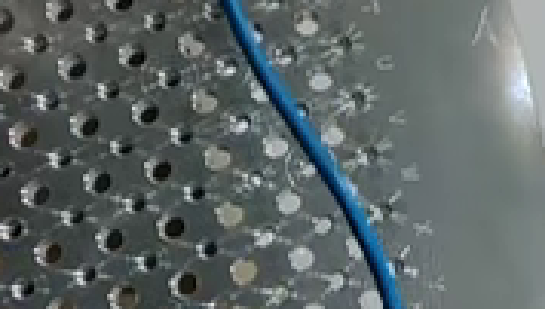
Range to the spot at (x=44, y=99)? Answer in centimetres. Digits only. 32.8
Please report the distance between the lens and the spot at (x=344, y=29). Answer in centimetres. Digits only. 32.6
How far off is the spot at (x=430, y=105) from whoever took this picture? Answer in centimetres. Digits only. 32.0
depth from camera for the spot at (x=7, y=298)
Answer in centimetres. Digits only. 31.4
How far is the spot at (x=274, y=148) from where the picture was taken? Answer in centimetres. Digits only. 32.1
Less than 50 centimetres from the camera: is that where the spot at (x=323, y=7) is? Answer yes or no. Yes
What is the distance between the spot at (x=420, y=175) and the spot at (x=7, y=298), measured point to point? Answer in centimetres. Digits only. 14.2
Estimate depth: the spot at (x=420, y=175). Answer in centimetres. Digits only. 31.5
